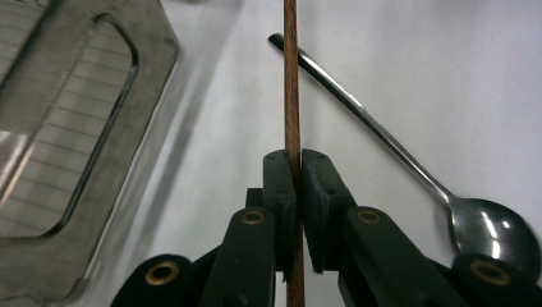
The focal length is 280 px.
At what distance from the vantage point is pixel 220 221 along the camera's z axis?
139 mm

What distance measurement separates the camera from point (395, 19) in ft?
0.561

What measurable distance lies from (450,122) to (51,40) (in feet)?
0.587

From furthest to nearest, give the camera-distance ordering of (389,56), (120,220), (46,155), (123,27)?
(389,56) > (120,220) > (123,27) > (46,155)

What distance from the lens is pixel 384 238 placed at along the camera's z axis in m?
0.061

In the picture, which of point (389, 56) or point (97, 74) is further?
point (389, 56)

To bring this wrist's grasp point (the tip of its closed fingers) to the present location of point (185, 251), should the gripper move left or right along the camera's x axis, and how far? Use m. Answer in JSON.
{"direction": "left", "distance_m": 0.051}

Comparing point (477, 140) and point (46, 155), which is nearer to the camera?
point (46, 155)

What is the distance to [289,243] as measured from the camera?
7.3 cm

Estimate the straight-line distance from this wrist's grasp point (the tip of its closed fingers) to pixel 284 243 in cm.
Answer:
4.4

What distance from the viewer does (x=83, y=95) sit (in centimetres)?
10.1

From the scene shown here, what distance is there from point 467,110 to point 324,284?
0.122 meters

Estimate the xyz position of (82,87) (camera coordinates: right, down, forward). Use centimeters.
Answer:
(-6.8, -2.4, 9.9)

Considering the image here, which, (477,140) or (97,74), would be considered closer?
(97,74)

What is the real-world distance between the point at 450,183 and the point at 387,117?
4.7 centimetres

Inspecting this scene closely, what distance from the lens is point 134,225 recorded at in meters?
0.139

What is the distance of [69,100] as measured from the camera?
95mm

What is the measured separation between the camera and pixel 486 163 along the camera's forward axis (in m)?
0.145

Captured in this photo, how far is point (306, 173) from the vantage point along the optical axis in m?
0.090

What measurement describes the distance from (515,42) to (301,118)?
5.44 inches

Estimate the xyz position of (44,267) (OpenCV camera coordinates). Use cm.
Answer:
(-8.5, 4.3, 10.3)

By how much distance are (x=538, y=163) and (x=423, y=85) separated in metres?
0.070

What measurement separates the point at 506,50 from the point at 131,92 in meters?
0.211

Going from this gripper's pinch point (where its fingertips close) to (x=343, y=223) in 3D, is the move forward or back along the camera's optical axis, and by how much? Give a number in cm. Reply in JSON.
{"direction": "back", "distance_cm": 4.2}

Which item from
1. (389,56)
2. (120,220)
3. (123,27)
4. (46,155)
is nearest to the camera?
(46,155)

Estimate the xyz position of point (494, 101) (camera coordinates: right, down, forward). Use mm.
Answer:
(125, -29, 155)

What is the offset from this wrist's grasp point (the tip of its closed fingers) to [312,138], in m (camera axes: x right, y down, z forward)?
(0.013, -0.016, 0.037)
